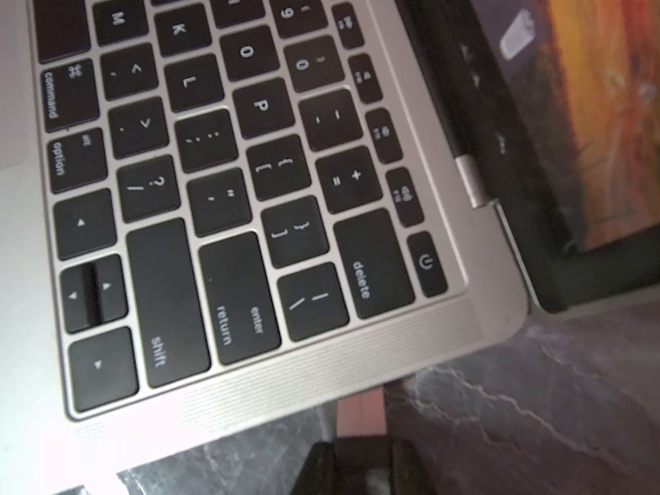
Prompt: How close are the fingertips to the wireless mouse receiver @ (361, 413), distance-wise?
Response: 1.3 cm

